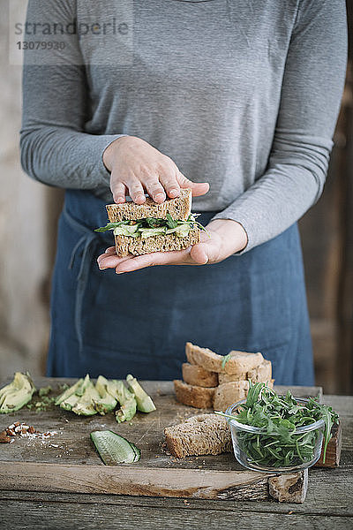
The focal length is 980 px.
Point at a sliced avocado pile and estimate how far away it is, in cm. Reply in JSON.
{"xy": [106, 397], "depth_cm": 140.1}
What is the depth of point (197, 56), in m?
1.53
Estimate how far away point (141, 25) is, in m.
1.55
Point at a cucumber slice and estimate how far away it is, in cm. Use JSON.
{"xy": [115, 448], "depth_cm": 125.8}
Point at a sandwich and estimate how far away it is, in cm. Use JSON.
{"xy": [153, 225], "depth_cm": 137.2}
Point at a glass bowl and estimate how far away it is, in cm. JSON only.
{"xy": [268, 443], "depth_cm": 117.4}
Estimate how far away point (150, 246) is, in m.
1.38
